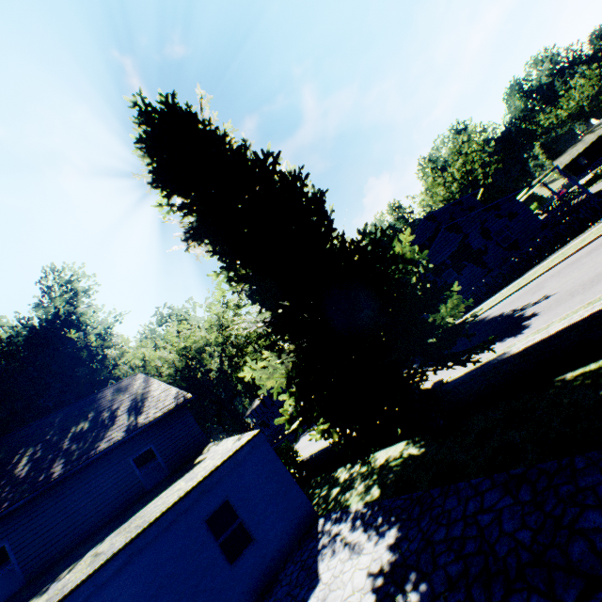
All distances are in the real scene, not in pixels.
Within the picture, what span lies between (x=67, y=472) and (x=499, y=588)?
565 inches

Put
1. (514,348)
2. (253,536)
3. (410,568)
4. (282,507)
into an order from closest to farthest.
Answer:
(410,568)
(514,348)
(253,536)
(282,507)

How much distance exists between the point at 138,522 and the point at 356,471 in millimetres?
7307

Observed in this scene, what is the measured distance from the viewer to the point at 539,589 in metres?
3.55

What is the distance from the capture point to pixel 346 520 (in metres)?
8.53

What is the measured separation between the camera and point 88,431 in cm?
1422

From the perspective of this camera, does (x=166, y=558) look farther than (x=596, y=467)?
Yes

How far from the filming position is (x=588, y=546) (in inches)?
140

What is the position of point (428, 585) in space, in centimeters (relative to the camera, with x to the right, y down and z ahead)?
(199, 445, 471)

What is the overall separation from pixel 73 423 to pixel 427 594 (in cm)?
1720

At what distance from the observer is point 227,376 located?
23344 millimetres

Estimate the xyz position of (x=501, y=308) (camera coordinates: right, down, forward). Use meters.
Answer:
(11.27, 0.40, 16.89)

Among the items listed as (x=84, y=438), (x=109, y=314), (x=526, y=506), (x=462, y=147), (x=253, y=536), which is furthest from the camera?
(x=462, y=147)

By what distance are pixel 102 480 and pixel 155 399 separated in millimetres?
4296

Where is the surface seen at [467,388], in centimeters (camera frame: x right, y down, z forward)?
(499, 261, 904)

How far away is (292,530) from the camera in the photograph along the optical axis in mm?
9797

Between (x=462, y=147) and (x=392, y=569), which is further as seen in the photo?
(x=462, y=147)

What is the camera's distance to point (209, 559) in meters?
8.45

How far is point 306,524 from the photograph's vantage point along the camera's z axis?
398 inches

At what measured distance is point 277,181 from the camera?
401 inches

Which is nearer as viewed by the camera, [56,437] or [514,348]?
[514,348]

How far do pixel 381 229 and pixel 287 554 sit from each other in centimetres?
1025

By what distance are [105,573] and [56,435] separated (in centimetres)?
984
